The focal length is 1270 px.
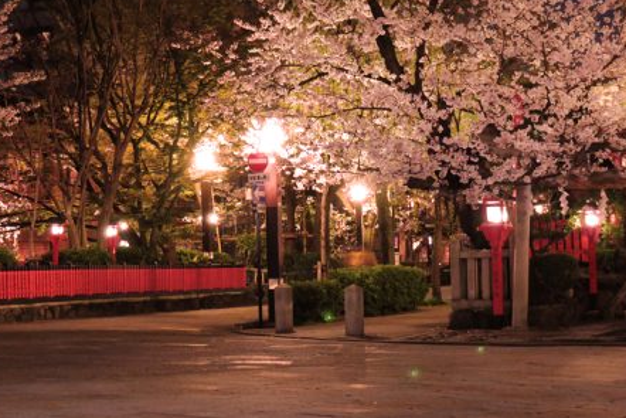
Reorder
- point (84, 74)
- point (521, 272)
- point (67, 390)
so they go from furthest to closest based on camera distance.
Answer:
point (84, 74), point (521, 272), point (67, 390)

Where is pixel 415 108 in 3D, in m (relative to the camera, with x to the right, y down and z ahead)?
(2.25, -2.20, 27.84)

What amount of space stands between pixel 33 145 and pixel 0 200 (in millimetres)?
5318

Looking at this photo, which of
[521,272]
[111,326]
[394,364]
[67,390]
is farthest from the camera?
[111,326]

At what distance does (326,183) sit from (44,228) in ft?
72.1

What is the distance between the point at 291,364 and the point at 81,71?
83.1 ft

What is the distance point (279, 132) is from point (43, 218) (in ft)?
81.7

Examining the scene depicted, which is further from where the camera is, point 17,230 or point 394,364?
point 17,230

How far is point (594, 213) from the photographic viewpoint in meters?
31.4

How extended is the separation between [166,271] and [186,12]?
881 cm

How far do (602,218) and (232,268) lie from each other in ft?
51.5

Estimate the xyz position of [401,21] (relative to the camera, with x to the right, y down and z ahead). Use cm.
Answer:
(201, -424, 2898)

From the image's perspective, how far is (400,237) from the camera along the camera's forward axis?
70154 millimetres

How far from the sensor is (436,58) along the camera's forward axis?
35393 mm

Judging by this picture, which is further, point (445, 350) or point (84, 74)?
point (84, 74)

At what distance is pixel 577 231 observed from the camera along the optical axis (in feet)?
111

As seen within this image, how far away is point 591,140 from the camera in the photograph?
25.8 metres

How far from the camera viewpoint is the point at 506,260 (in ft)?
87.7

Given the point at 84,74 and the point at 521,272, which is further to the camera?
the point at 84,74

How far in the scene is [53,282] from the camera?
124ft

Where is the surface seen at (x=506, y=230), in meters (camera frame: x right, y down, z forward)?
(3.91, 0.43, 25.64)

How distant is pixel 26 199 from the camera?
48852 millimetres

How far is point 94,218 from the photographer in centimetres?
5244
